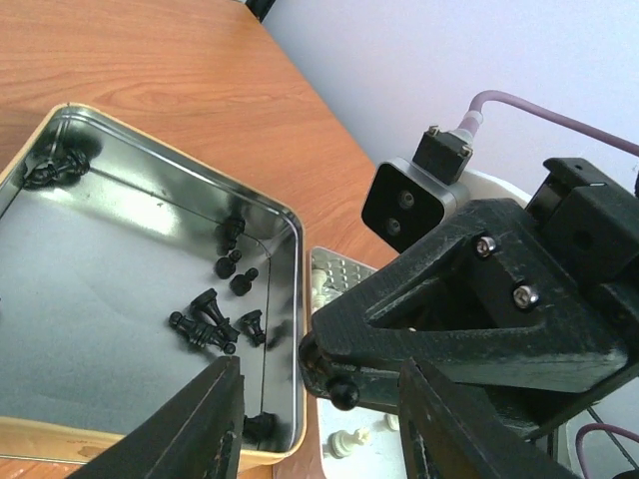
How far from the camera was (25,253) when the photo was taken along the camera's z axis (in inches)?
8.83

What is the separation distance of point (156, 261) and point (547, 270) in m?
0.24

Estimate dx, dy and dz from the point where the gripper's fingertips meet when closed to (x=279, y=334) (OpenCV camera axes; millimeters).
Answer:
(-28, 33, 185)

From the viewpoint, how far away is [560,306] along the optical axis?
4.36 inches

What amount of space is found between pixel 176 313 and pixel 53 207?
10.5 cm

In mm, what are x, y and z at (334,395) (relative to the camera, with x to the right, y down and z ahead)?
(5, 43, 107)

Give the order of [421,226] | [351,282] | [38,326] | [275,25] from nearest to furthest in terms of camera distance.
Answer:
[421,226] < [38,326] < [351,282] < [275,25]

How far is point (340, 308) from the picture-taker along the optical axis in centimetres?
11.6

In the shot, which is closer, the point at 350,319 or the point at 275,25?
the point at 350,319

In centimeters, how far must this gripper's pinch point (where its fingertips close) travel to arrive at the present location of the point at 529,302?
6.6

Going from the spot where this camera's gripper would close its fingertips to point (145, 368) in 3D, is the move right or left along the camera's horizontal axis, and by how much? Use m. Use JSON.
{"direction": "left", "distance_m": 0.103}

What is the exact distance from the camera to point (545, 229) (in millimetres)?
131

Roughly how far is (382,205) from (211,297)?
13.6cm

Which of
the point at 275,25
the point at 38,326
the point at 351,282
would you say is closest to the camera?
the point at 38,326

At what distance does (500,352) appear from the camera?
0.10 meters

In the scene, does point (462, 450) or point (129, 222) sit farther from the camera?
point (129, 222)

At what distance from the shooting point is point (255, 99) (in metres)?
0.48

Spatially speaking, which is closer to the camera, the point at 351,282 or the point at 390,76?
the point at 351,282

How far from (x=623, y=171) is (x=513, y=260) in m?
0.51

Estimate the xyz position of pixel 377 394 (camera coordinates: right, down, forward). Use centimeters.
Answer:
(1.8, 4.5, 11.4)

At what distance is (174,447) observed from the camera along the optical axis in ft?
0.20

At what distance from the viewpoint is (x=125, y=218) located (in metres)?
0.28

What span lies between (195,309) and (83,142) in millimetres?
133

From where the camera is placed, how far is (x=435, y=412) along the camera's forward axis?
0.238 ft

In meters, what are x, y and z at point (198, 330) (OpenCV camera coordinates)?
(-0.076, 0.058, 0.251)

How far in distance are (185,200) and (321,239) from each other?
0.16 meters

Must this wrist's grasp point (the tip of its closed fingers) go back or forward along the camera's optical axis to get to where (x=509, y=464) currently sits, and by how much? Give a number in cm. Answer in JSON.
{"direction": "back", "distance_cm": 4.3}
